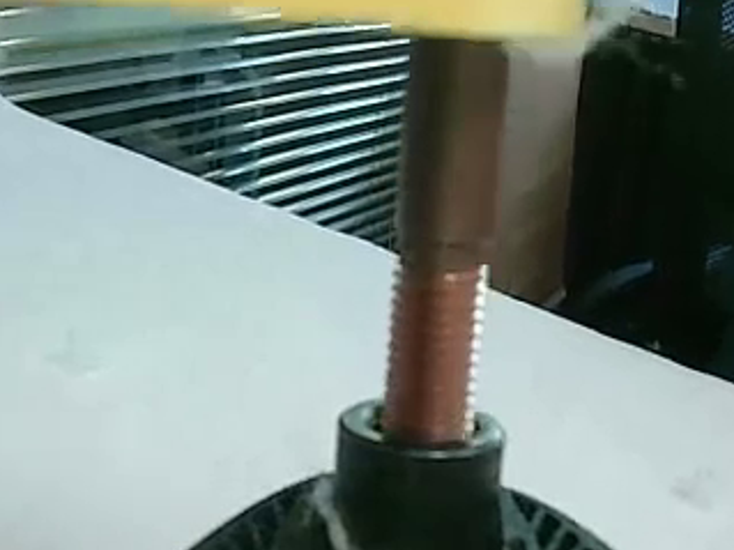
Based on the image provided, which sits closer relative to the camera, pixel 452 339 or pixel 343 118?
pixel 452 339

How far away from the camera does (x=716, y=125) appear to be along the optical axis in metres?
0.56

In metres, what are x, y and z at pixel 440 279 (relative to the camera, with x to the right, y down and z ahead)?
(0.008, 0.000, 0.111)

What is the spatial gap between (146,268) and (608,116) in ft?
3.62

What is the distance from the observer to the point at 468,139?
4.27 inches

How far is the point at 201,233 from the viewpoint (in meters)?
0.54

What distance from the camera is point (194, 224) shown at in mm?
549

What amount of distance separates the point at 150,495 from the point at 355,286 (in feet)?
0.61

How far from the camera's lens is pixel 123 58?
2.946ft

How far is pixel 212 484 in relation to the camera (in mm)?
350

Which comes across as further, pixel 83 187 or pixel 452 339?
pixel 83 187

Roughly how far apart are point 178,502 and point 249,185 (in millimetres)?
712

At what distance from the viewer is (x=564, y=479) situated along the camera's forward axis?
371 millimetres

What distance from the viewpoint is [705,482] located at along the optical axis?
0.38 m

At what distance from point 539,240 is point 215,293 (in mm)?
959

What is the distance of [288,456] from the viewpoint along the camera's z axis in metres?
0.37

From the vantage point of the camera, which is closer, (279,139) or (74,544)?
(74,544)

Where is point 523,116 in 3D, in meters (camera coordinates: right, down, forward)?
(0.189, -0.191, 1.255)

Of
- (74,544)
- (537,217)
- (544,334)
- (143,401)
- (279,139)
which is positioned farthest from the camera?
(537,217)

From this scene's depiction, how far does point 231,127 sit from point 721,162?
21.64 inches

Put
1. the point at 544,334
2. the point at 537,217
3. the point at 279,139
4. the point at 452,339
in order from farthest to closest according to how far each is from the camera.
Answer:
the point at 537,217 → the point at 279,139 → the point at 544,334 → the point at 452,339

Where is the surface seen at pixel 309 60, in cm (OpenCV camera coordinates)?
(-5.6, -21.1, 105.1)
